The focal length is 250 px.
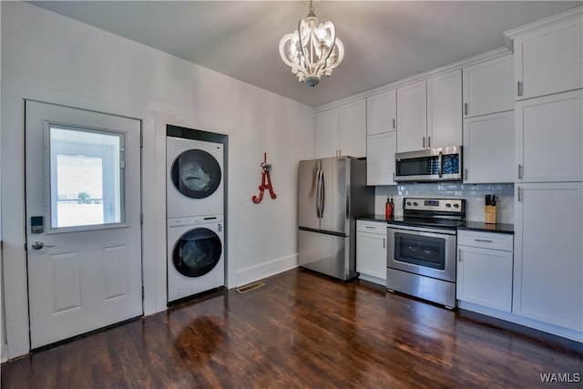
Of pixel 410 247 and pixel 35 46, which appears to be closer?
pixel 35 46

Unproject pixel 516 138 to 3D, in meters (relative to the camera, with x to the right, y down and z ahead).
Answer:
(2.19, -0.55, 2.45)

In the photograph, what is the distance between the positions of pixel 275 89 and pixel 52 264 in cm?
325

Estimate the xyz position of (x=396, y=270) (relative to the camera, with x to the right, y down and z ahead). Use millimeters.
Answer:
(1350, 970, 3230)

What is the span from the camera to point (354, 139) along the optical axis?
13.3ft

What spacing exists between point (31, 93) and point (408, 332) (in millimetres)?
3832

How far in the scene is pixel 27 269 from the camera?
204cm

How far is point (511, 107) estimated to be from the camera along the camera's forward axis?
2670mm

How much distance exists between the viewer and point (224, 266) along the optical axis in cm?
338

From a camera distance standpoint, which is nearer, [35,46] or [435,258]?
[35,46]

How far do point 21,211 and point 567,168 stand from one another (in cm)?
457

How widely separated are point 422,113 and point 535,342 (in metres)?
2.64

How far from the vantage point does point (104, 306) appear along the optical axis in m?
2.40

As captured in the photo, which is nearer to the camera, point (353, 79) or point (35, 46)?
point (35, 46)

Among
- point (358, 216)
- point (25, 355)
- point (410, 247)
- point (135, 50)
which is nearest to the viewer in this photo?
point (25, 355)

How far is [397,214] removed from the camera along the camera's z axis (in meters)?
3.85

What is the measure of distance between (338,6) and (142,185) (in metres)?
2.46

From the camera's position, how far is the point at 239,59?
9.48 ft

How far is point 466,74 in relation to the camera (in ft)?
9.65

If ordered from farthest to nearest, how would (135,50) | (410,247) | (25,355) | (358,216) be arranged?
(358,216)
(410,247)
(135,50)
(25,355)

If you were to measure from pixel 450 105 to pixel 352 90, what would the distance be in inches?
52.8

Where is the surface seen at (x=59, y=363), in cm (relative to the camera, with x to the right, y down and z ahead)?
(-179, 130, 194)

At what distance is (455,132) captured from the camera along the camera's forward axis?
305 centimetres
